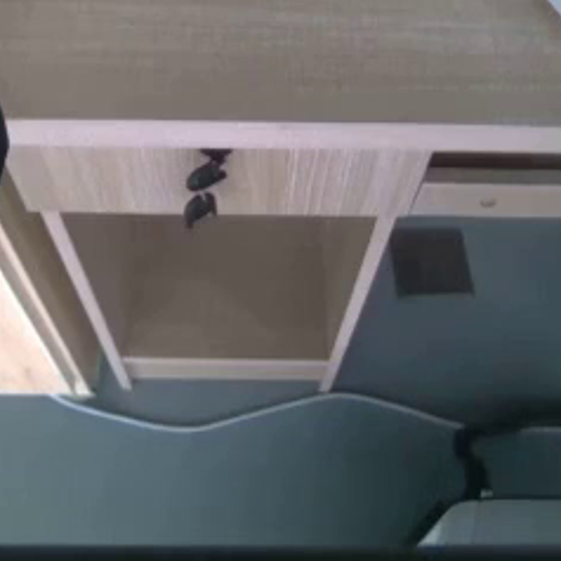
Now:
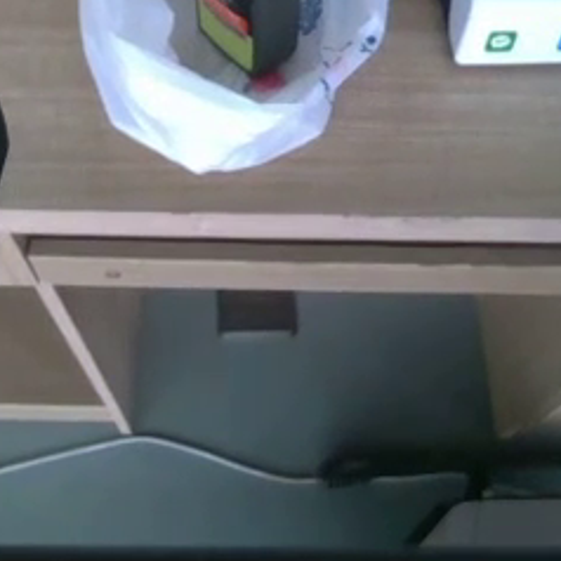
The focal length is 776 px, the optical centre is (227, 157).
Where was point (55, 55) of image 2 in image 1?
out of view
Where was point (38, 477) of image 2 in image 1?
[246, 434]
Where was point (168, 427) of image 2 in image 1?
[367, 384]
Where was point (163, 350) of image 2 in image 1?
hidden
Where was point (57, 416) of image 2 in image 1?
[271, 373]
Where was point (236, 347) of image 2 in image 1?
[420, 309]
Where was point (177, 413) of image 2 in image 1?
[372, 372]
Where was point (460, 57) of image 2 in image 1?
out of view
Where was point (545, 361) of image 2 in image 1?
out of view
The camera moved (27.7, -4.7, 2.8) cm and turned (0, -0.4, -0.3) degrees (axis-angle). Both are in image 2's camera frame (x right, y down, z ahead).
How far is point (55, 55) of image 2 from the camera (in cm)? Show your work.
In image 1: out of view, so can't triangulate
Depth ≈ 48.9 cm
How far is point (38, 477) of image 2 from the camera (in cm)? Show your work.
In image 1: (246, 434)
Lens distortion: small
Without the rotation = (246, 434) rotated by (0, 0.4, 0.3) degrees = (250, 434)
Disparity in x = 250 − 38 = 212 px
Pixels from centre = 250 − 227 = 23 px
Depth = (focal length × move right − pixels from centre × move ahead) ÷ disparity = (776 × 27.7 − 23 × 2.8) ÷ 212 = (21495.2 − 64.4) ÷ 212 = 21430.8 ÷ 212 = 101.1 cm
